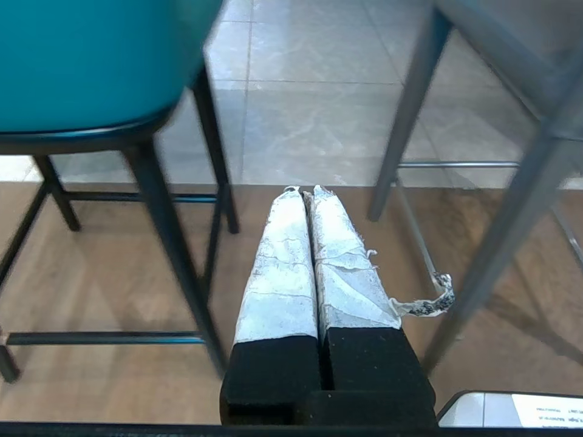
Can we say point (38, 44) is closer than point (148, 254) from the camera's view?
Yes

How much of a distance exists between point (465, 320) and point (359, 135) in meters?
0.81

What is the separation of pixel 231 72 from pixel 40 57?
1377mm

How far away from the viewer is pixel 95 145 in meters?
0.35

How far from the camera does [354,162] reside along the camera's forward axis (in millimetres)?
1215

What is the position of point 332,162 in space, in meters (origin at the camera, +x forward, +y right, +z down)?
(1.209, 0.122, -0.168)

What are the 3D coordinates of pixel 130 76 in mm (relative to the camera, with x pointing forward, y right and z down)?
(315, -131, -116)

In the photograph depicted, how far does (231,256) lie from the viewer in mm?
943

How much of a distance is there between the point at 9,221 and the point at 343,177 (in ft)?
2.96

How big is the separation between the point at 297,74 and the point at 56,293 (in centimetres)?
117.9

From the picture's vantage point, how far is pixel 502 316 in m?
0.88

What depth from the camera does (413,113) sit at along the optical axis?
817 millimetres

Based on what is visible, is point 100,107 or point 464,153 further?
point 464,153

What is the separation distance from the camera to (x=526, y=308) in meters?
0.89

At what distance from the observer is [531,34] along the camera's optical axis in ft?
1.49

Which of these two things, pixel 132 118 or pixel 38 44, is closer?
pixel 38 44

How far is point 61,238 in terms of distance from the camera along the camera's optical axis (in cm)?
93.6
